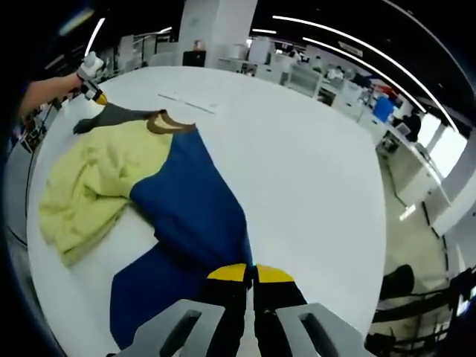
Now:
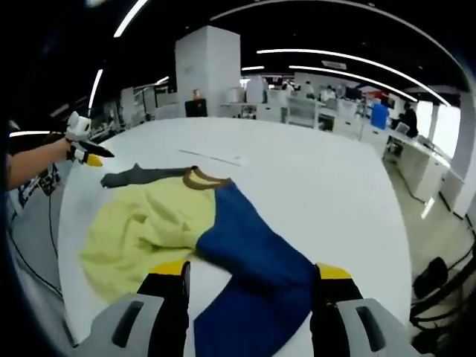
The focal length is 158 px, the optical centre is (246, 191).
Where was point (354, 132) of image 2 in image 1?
[353, 114]
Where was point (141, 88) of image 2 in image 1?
[142, 36]
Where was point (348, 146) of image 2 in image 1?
[342, 123]
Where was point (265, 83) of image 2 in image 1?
[272, 46]
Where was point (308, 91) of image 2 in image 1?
[315, 64]
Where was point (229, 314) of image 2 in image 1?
[149, 284]
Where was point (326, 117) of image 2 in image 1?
[328, 93]
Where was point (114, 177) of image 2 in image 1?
[87, 122]
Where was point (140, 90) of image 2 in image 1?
[141, 38]
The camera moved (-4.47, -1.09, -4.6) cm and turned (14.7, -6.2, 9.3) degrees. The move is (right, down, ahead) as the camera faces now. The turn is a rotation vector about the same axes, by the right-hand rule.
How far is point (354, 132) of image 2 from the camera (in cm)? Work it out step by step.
In image 1: (353, 114)
Lens distortion: too large to triangulate
Estimated depth ≈ 160.6 cm
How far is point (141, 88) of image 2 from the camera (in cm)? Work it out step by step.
In image 1: (142, 36)
Lens distortion: too large to triangulate
Estimated depth ≈ 364.7 cm
